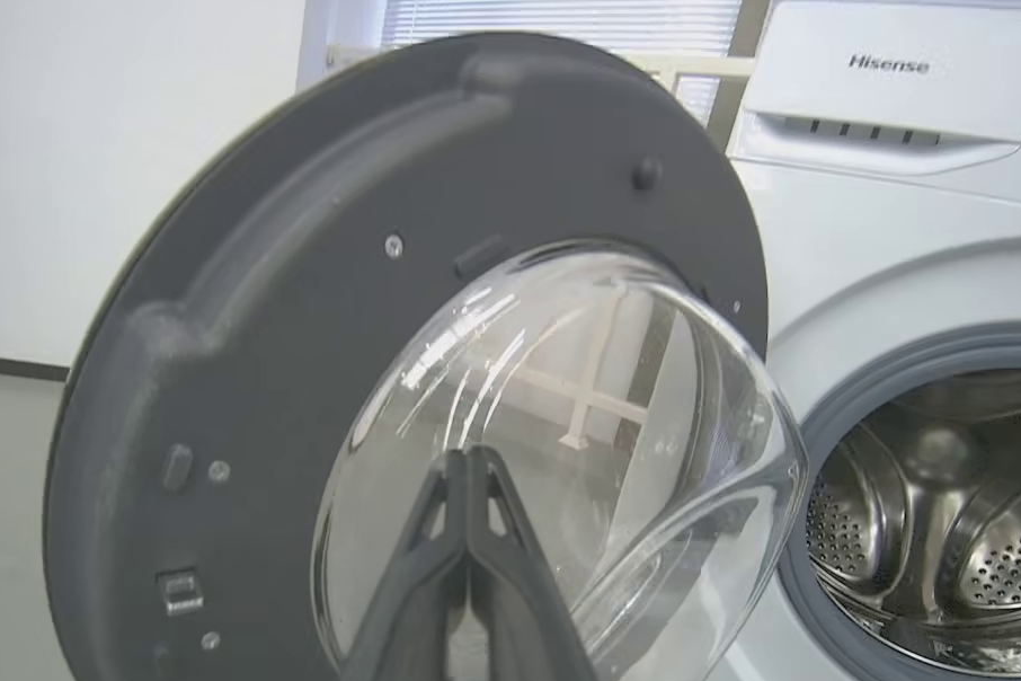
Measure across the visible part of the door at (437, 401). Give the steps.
Actual size ~ 29.1 cm
Edges: (54, 444), (762, 365)
Size in pixels = sqrt((762 - 54)**2 + (444 - 365)**2) = 712 px
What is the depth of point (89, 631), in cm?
16.5
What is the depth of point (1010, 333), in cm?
36.7
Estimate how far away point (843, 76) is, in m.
0.42
